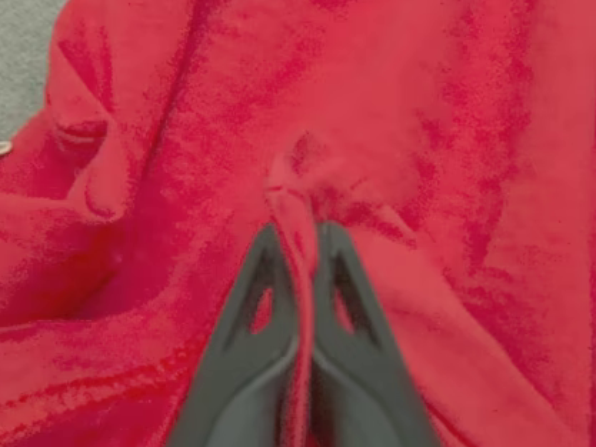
What's the depth of the spot at (26, 280) in this frame in centimetres? Depth: 11.6 cm.
From where this photo was taken, how far away is the spot at (342, 49) in centimetres? 16.9 cm, roughly.
The spot at (535, 349) is how far from the camera in centimetres? 11.9 cm from the camera.
Out of the spot at (133, 239) and the spot at (37, 370), which is closer in? It looks like the spot at (37, 370) is nearer.
What distance is there between the spot at (565, 264) and the spot at (133, 239) in centimetres? About 8.2 cm apart.
What's the camera depth reading for the spot at (565, 264) in centimetres? About 12.7 cm.
Depth estimate for the spot at (40, 177), please. Use centimetres. Maybe 13.8 cm.
